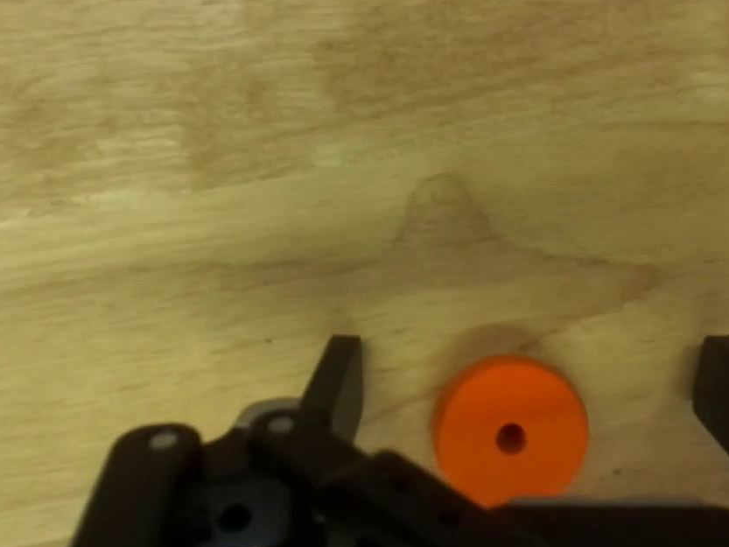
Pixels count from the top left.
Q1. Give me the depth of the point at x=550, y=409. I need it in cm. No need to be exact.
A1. 15 centimeters

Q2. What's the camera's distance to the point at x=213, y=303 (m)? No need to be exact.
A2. 0.16 meters

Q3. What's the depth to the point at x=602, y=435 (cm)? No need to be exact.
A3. 16 centimeters

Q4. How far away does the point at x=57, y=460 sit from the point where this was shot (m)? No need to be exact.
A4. 0.16 meters

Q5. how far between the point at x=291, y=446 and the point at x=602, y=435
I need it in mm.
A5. 90 millimeters

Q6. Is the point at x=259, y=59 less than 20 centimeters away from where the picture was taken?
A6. yes

